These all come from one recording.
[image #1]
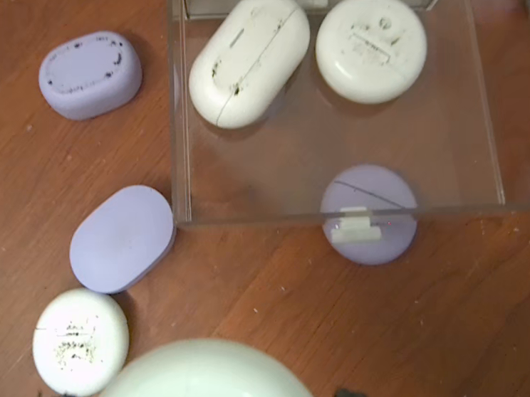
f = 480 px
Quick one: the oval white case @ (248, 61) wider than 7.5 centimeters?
no

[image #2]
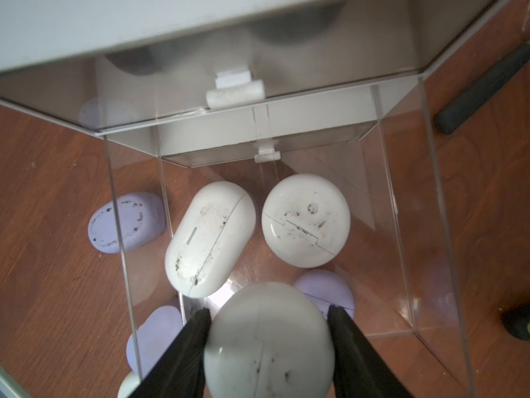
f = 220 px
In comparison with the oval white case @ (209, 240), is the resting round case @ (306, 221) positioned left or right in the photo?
right

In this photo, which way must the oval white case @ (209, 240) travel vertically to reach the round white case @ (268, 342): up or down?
down

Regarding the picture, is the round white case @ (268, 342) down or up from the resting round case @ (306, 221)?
down

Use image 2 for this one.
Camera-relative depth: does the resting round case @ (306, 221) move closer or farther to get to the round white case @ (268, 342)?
closer

